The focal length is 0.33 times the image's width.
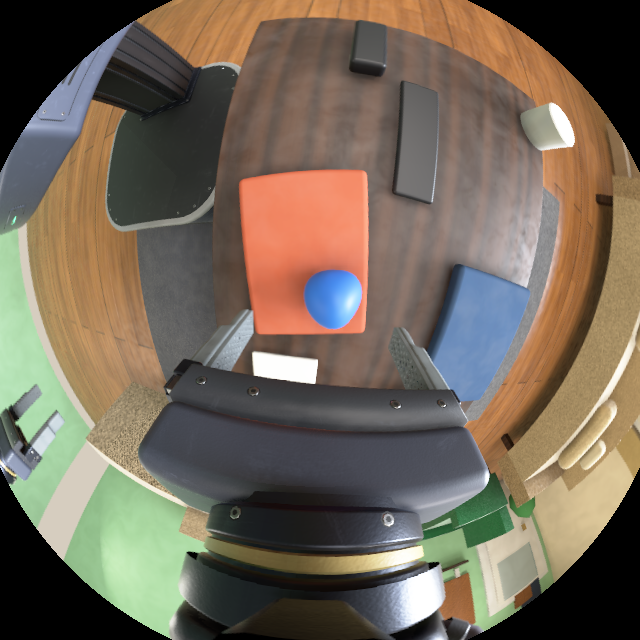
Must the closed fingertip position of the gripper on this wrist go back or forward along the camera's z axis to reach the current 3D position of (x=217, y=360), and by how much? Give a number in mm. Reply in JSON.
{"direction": "back", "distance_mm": 63}

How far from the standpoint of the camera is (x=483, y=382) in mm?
329

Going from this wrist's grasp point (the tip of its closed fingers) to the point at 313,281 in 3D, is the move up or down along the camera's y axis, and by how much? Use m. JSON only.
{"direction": "up", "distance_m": 0.047}

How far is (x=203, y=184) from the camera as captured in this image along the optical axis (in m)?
0.35

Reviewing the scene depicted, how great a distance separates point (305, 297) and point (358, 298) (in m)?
0.06

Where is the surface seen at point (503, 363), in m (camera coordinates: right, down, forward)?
(0.992, 0.235, 0.829)

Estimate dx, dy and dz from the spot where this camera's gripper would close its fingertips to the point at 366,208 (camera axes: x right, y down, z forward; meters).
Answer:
(0.053, -0.140, 0.061)

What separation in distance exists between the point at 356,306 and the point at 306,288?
5.6cm

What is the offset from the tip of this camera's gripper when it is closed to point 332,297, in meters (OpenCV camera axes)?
(0.010, -0.030, 0.042)

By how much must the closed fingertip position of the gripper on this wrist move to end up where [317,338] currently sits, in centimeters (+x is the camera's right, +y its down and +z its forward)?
(-0.6, 2.1, 16.3)

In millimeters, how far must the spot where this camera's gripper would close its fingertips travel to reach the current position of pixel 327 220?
142

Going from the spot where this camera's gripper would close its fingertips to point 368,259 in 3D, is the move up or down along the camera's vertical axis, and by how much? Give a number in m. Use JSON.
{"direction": "up", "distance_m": 0.089}

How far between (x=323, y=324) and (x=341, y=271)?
60mm

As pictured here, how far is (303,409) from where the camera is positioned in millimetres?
64

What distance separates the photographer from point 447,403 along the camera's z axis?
0.227 ft

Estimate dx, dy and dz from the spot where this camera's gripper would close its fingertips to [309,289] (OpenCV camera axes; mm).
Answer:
(-13, -39, 54)

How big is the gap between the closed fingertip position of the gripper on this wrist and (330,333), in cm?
13.6

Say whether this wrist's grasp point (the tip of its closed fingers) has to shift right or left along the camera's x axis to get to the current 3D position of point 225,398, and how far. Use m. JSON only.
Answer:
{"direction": "left", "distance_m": 0.034}

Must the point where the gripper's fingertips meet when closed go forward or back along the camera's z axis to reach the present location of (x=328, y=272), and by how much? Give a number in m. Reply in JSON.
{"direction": "forward", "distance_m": 0.056}

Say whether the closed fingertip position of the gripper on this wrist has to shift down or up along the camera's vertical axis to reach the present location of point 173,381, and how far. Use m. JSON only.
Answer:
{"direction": "down", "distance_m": 0.019}
